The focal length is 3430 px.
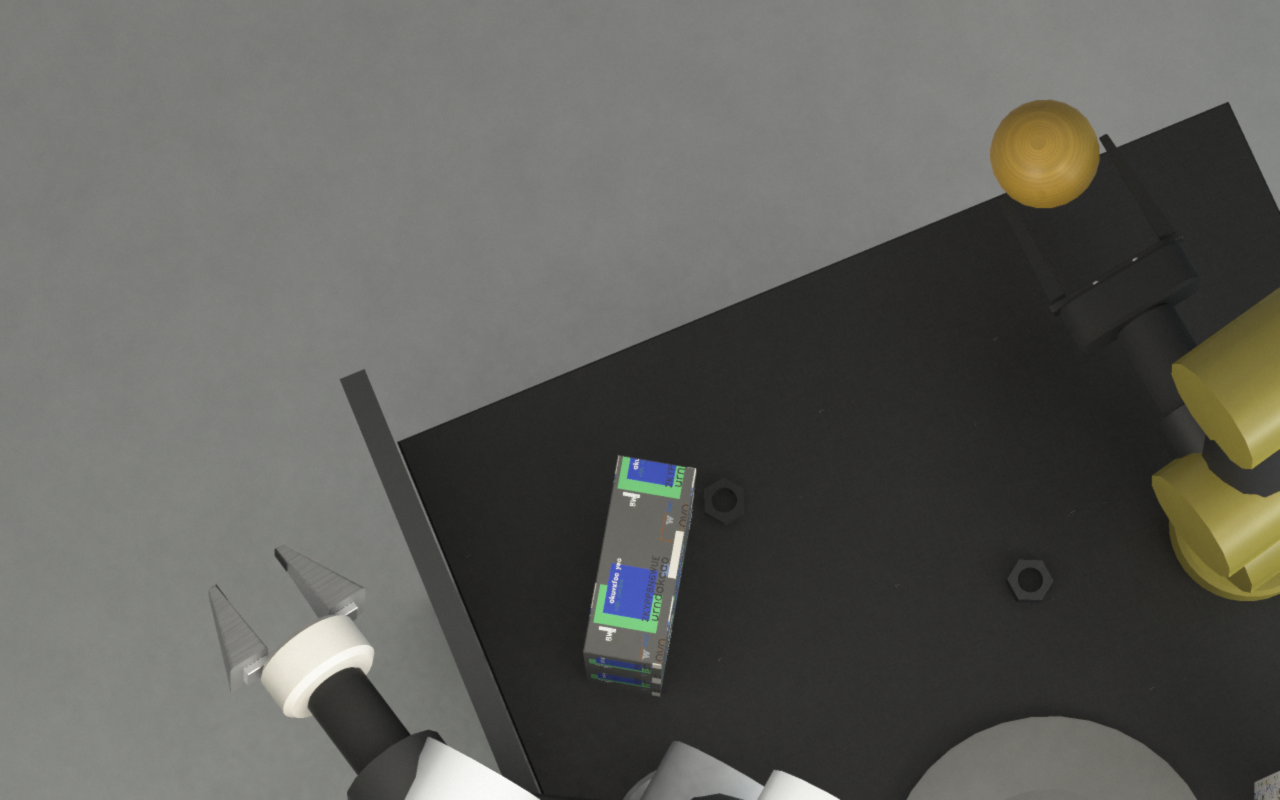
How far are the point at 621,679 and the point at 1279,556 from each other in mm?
516

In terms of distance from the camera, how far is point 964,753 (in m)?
2.717

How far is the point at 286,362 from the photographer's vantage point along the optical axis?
3692mm

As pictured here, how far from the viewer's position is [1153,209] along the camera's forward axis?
2.564 m

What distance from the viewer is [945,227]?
281.6cm

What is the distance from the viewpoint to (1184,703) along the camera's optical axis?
8.995 ft

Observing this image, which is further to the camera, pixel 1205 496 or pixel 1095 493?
pixel 1095 493

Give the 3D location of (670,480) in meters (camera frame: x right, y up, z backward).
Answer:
(0.023, -0.060, -2.555)

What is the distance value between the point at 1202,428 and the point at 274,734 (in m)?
1.423

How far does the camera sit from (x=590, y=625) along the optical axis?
2.535 metres

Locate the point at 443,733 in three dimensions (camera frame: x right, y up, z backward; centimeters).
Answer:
(-20.7, -35.1, -361.7)

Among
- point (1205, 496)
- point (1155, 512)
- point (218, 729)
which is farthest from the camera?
point (218, 729)

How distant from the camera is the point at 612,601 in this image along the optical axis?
8.327ft

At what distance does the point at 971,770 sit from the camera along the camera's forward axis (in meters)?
2.718

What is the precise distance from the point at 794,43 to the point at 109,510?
899mm

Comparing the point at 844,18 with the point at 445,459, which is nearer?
the point at 445,459

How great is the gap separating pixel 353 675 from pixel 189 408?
1.279 metres

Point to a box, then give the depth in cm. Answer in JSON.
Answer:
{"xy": [639, 575], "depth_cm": 254.2}
